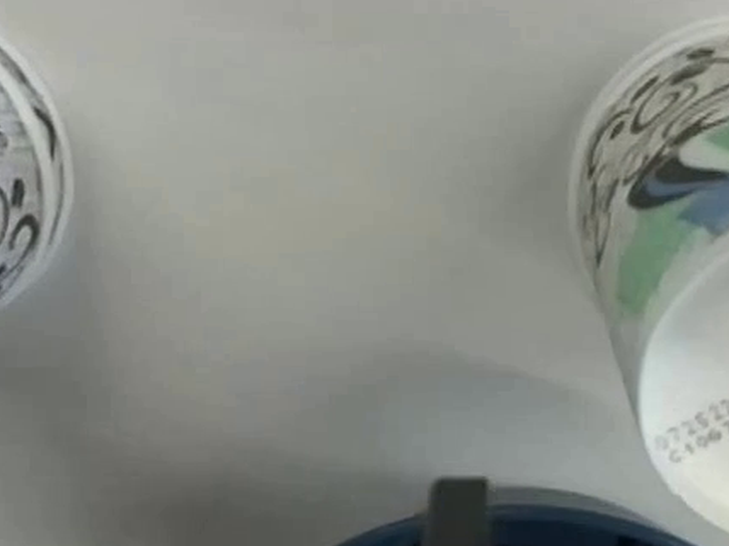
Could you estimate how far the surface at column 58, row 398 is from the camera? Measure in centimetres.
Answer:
The camera is 37.3 cm from the surface at column 58, row 398.
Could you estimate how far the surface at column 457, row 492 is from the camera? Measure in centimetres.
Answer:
The camera is 15.4 cm from the surface at column 457, row 492.
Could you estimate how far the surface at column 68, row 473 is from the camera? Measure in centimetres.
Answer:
The camera is 38.2 cm from the surface at column 68, row 473.
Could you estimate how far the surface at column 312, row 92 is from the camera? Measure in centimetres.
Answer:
The camera is 32.9 cm from the surface at column 312, row 92.
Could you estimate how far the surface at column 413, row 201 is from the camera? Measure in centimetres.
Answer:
The camera is 33.4 cm from the surface at column 413, row 201.
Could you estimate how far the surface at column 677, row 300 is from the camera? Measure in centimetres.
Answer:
The camera is 20.6 cm from the surface at column 677, row 300.
